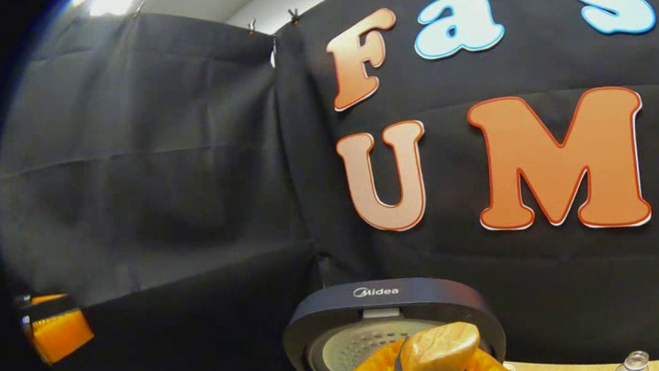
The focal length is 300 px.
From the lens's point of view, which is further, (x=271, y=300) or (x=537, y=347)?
(x=271, y=300)

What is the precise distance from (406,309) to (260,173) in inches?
32.31

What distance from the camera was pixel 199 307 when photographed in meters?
0.69

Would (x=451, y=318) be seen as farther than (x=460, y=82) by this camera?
No

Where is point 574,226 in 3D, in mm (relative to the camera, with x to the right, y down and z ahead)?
(472, 86, 423)

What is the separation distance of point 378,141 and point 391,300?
1.966 feet

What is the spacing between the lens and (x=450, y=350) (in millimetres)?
84

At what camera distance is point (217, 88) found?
36.21 inches

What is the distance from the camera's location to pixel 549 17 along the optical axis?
0.41 metres

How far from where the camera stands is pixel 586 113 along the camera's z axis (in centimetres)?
38.6

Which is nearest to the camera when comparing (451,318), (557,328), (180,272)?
(451,318)

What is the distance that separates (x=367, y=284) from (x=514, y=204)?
1.444ft

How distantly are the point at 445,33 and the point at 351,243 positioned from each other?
0.75 m

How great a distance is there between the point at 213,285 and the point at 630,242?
1015 mm

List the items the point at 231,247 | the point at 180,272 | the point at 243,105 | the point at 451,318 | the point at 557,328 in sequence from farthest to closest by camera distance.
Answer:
the point at 243,105 → the point at 231,247 → the point at 180,272 → the point at 557,328 → the point at 451,318

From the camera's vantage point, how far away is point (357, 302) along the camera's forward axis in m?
0.22

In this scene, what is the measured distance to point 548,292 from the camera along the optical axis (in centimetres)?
46.2

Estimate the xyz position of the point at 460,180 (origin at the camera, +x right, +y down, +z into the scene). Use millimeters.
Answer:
(284, -14, 597)

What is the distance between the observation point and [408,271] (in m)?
0.74

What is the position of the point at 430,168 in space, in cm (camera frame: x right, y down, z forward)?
(23.0, -4.7, 64.9)

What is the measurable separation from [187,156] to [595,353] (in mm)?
1238

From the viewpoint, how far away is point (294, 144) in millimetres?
1021
